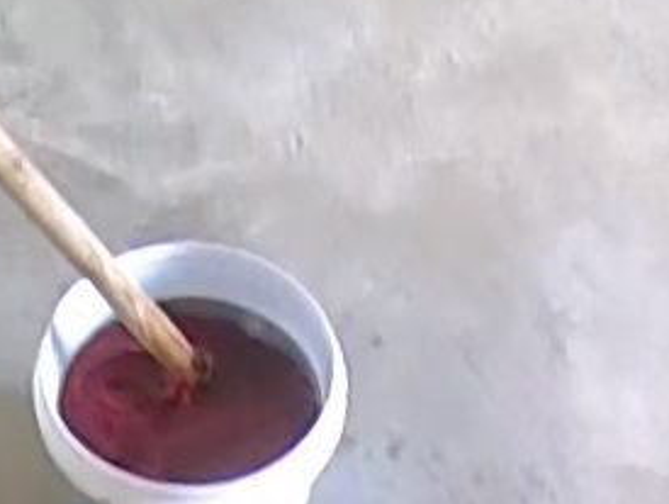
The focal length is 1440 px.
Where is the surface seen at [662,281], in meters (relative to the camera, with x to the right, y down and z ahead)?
(0.379, 0.035, 1.692)

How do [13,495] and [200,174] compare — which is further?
[200,174]

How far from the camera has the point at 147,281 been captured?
1281mm

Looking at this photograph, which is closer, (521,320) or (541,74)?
(521,320)

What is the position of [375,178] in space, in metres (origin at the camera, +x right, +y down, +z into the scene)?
(0.049, -0.086, 1.723)

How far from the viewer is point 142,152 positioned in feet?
5.67

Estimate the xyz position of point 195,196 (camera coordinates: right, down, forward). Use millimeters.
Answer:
(-165, -67, 1714)

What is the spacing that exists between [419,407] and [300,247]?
0.821 ft

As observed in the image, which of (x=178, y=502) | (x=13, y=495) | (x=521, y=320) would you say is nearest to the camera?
(x=178, y=502)

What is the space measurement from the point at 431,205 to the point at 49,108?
481 millimetres

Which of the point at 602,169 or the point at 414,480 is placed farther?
the point at 602,169

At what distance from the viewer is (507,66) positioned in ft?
6.04

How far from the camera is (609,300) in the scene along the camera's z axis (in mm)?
1662

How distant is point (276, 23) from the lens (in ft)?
6.08

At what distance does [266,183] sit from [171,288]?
1.482 feet

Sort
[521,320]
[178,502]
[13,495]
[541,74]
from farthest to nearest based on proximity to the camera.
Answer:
1. [541,74]
2. [521,320]
3. [13,495]
4. [178,502]

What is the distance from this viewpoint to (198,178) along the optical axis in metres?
1.72

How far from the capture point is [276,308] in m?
1.29

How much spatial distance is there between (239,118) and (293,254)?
19.6 centimetres

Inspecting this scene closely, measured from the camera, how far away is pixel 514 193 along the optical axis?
5.673 feet

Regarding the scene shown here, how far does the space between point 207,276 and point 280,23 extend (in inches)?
25.58

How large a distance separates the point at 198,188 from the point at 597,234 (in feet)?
1.55

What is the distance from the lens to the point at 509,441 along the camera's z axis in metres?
1.53
